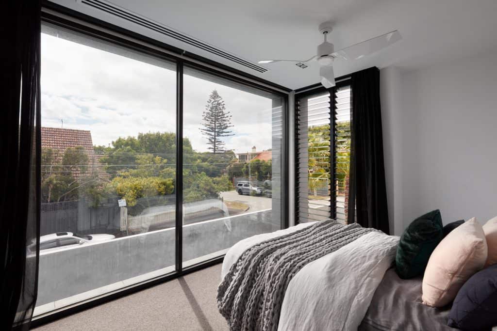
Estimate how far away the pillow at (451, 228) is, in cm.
173.0
